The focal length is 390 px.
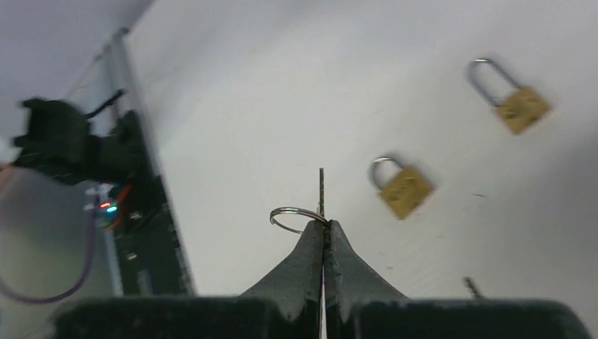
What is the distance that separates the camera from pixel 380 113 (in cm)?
35.9

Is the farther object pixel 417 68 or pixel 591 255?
pixel 417 68

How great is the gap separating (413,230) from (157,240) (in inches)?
13.20

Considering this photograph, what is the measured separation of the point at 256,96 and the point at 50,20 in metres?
0.46

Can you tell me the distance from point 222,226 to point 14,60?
1.818ft

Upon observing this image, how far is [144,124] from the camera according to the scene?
23.53 inches

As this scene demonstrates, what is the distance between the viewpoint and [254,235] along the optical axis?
1.346 ft

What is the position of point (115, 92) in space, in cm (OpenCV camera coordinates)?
(-30.0, -12.6, 65.9)

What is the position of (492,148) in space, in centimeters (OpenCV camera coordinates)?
(15.1, -1.6, 29.0)

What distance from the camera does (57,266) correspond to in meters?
0.63

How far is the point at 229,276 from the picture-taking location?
0.42 metres

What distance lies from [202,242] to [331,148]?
0.634 ft

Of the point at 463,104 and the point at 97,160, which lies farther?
the point at 97,160

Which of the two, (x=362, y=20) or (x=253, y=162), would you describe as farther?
(x=253, y=162)

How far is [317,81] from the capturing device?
41.7 cm

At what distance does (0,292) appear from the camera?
729mm

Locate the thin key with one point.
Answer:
(321, 192)

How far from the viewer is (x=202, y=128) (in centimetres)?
51.3
